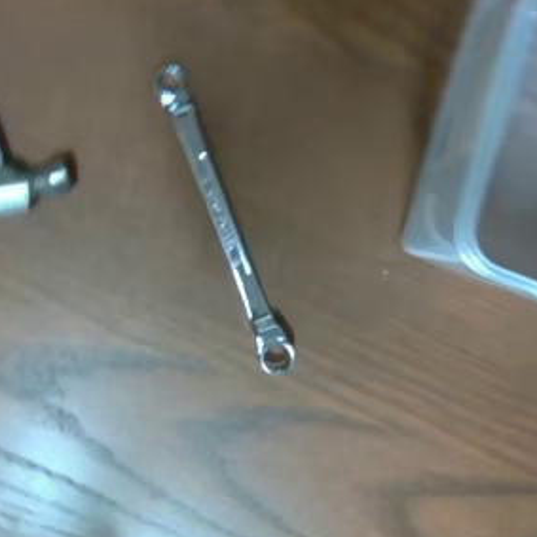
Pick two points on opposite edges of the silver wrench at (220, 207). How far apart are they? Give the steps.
True size: about 16.8 cm
Edges: (167, 67), (283, 372)
Size in pixels = sqrt((283 - 167)^2 + (372 - 67)^2) = 326 px
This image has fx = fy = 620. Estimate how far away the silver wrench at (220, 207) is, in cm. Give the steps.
Distance = focal length * true size / size in pixels = 620 * 16.8 / 326 = 32.0 cm
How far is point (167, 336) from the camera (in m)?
0.318
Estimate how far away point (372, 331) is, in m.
0.335
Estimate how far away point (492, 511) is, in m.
0.350
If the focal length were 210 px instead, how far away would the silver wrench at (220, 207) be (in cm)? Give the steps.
Distance = focal length * true size / size in pixels = 210 * 16.8 / 326 = 10.8 cm
